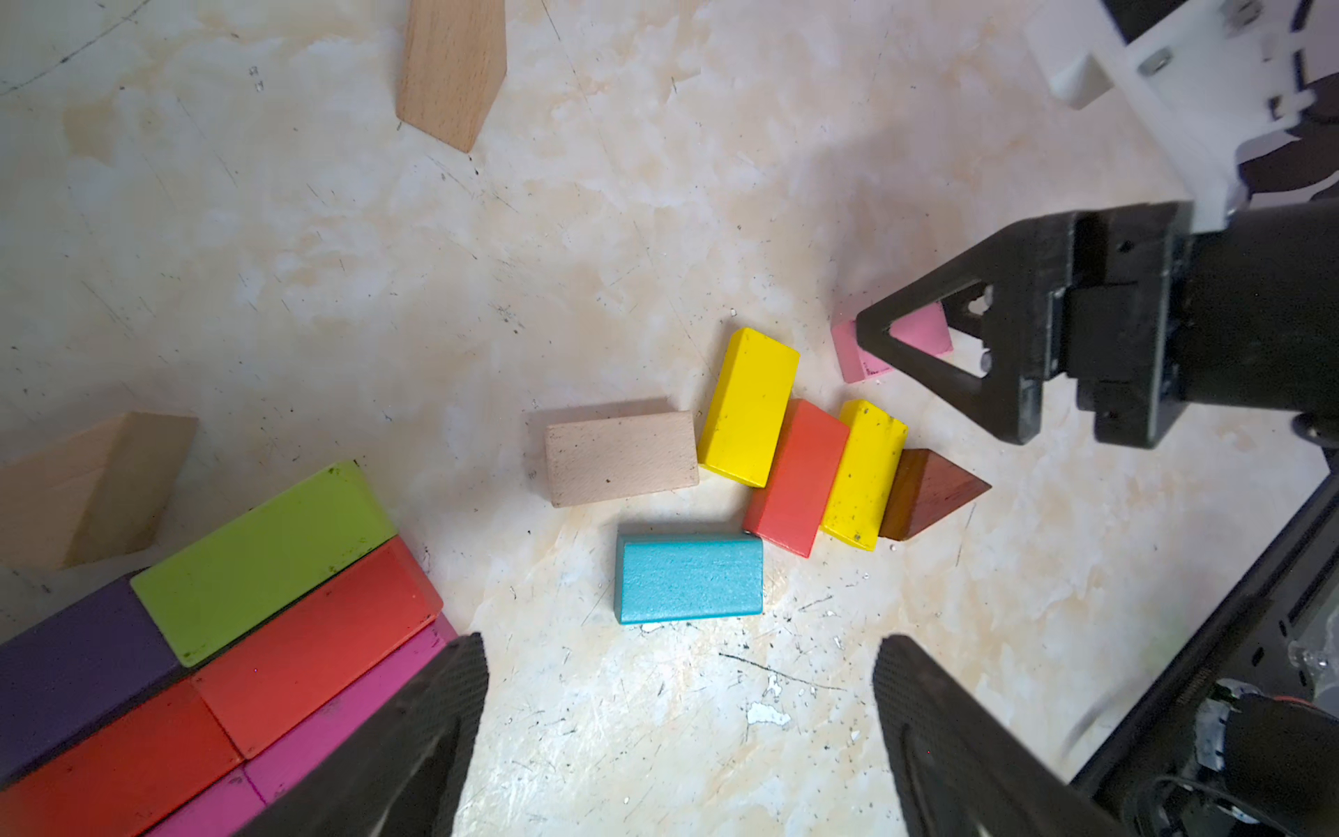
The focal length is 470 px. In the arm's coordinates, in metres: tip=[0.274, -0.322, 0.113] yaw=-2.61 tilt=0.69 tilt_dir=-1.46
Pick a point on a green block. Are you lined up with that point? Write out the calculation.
Green block: at (239, 573)
Spot straight below the gripper: (595, 573)
Error right in the image ~ -0.112 m
Error up in the image ~ 0.009 m
Image right, in the arm's axes = (cos(yaw), sin(yaw)) = (cos(-2.61), sin(-2.61)) = (-0.862, -0.507)
Image up, in the arm's axes = (-sin(yaw), cos(yaw)) = (0.507, -0.862)
Move = error right * image right + error up * image up = -0.112 * (-0.862, -0.507) + 0.009 * (0.507, -0.862) = (0.101, 0.049) m
New position = tip + move = (0.274, -0.322) + (0.101, 0.049) = (0.375, -0.273) m
Distance to move = sqrt(0.101**2 + 0.049**2) = 0.112 m
Lined up (within 0.02 m)? 0.112 >= 0.02, so no
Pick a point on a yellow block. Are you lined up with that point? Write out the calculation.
Yellow block: at (750, 399)
Spot straight below the gripper: (595, 573)
Error right in the image ~ 0.063 m
Error up in the image ~ 0.066 m
Image right, in the arm's axes = (cos(yaw), sin(yaw)) = (cos(-2.61), sin(-2.61)) = (-0.862, -0.507)
Image up, in the arm's axes = (-sin(yaw), cos(yaw)) = (0.507, -0.862)
Move = error right * image right + error up * image up = 0.063 * (-0.862, -0.507) + 0.066 * (0.507, -0.862) = (-0.021, -0.089) m
New position = tip + move = (0.274, -0.322) + (-0.021, -0.089) = (0.253, -0.411) m
Distance to move = sqrt((-0.021)**2 + (-0.089)**2) = 0.091 m
Lined up (within 0.02 m)? 0.091 >= 0.02, so no
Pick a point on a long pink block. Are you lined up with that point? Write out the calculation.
Long pink block: at (309, 742)
Spot straight below the gripper: (595, 573)
Error right in the image ~ -0.090 m
Error up in the image ~ -0.040 m
Image right, in the arm's axes = (cos(yaw), sin(yaw)) = (cos(-2.61), sin(-2.61)) = (-0.862, -0.507)
Image up, in the arm's axes = (-sin(yaw), cos(yaw)) = (0.507, -0.862)
Move = error right * image right + error up * image up = -0.090 * (-0.862, -0.507) + (-0.040) * (0.507, -0.862) = (0.057, 0.080) m
New position = tip + move = (0.274, -0.322) + (0.057, 0.080) = (0.331, -0.242) m
Distance to move = sqrt(0.057**2 + 0.080**2) = 0.098 m
Lined up (within 0.02 m)? 0.098 >= 0.02, so no
